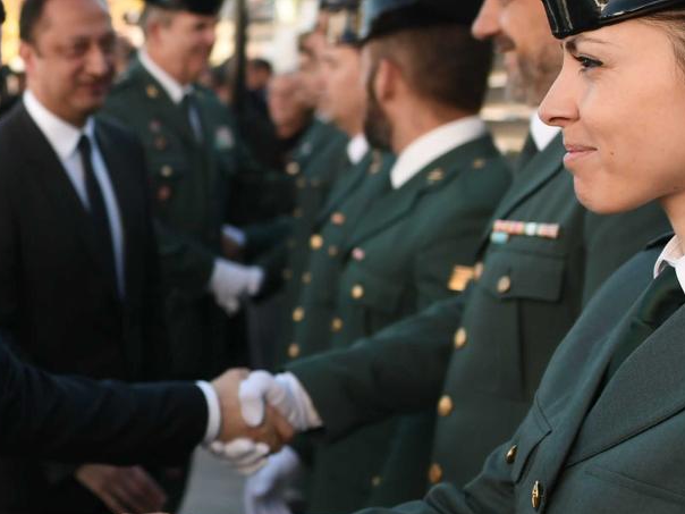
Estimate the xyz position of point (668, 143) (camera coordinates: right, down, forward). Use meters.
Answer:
(0.44, -0.15, 1.74)

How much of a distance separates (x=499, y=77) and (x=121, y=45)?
5.16m

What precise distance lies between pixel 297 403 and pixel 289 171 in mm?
5149

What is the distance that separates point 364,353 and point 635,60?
164 centimetres

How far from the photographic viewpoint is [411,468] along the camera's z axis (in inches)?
138

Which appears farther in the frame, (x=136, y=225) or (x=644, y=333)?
(x=136, y=225)

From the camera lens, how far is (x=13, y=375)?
2.76 m

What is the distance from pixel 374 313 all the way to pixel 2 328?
3.59 ft

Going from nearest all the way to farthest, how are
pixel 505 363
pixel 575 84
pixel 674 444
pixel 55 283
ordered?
pixel 674 444 < pixel 575 84 < pixel 505 363 < pixel 55 283

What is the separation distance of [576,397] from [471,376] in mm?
1078

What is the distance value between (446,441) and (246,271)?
2975 millimetres

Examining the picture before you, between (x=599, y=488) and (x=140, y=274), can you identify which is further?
(x=140, y=274)

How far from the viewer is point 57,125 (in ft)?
13.5

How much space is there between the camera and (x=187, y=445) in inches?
119

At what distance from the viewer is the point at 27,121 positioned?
3.95 m

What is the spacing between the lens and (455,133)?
3806 mm

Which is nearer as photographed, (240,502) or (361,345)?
(361,345)

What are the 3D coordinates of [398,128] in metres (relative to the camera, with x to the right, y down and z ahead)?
(0.17, -0.40, 3.95)

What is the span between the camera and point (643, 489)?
1594 millimetres

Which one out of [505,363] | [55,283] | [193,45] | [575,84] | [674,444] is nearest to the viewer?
[674,444]

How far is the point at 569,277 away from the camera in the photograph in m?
2.71

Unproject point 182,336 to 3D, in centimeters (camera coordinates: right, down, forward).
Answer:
(-72, 36, 562)

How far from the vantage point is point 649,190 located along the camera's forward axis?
5.84 ft
